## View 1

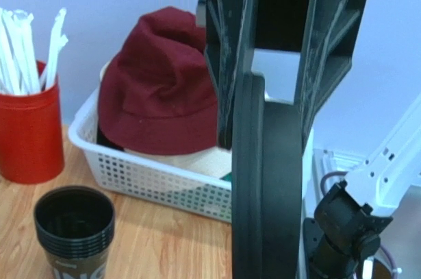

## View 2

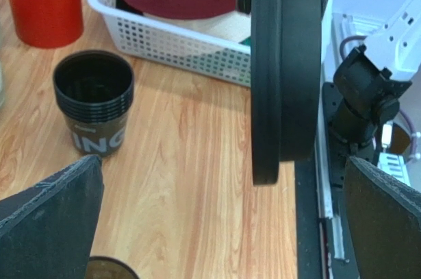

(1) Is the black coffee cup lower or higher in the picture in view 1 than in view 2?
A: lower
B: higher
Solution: A
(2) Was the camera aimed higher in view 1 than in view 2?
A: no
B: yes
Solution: B
